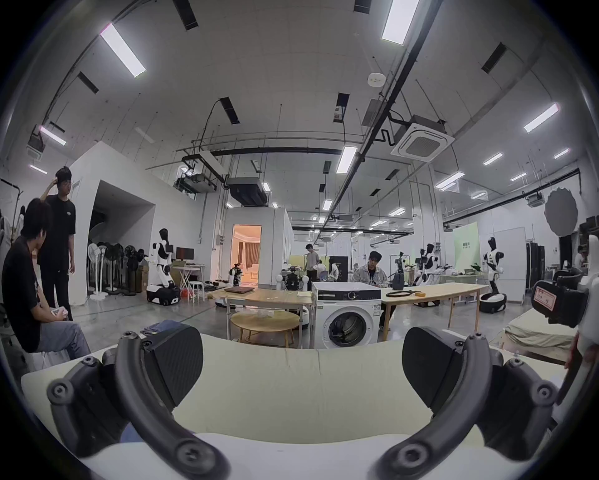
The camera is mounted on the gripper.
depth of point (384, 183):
8.4 m.
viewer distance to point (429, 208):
5.8 m.
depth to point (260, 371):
0.6 m.
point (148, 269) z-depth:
3.5 m.
